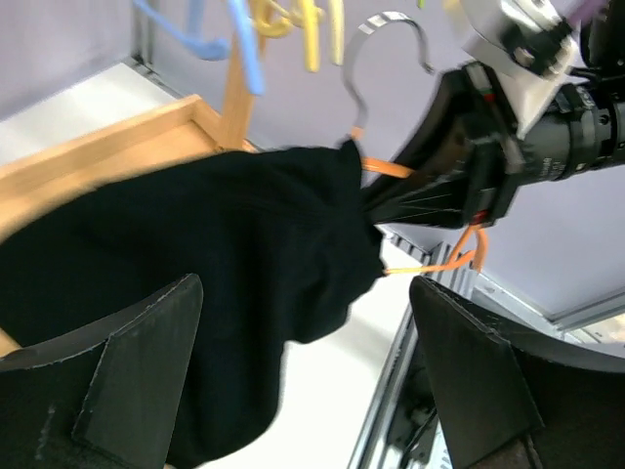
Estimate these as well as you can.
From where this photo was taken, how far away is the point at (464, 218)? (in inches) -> 10.8 inches
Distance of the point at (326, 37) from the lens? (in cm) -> 60.0 centimeters
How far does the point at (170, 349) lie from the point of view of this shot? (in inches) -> 4.5 inches
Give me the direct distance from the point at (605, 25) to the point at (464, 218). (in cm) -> 13.1 centimeters
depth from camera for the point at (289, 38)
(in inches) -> 24.8 inches
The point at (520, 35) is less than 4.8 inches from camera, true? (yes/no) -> no
